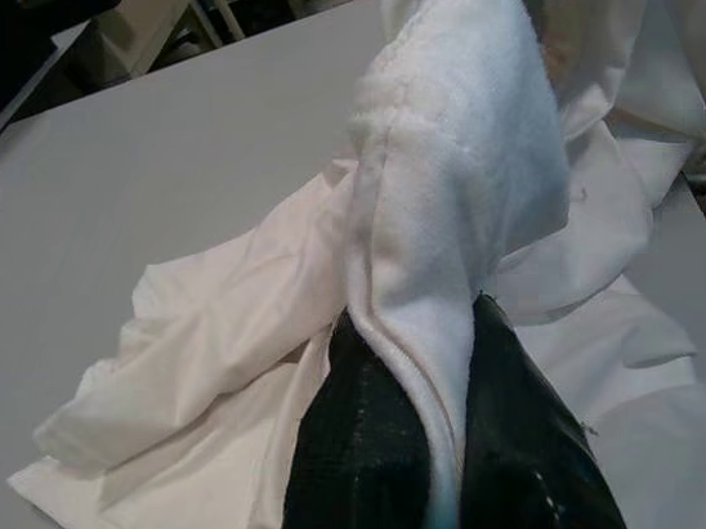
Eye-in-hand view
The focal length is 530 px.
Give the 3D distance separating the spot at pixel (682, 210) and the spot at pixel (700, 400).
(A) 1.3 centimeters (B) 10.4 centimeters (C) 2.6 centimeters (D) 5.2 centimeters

B

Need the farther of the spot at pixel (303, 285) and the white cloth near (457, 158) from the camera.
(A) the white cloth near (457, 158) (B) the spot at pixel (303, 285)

B

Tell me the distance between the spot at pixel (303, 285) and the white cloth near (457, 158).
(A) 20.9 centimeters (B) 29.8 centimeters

A

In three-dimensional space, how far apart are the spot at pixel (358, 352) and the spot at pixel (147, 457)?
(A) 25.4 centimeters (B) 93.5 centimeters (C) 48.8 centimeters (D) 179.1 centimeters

A

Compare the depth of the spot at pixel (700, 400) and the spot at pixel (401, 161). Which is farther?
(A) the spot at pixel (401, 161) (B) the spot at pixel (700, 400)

B

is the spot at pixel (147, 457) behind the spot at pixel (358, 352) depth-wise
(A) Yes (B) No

A

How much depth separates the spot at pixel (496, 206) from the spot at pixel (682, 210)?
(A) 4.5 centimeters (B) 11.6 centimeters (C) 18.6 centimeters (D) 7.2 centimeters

C

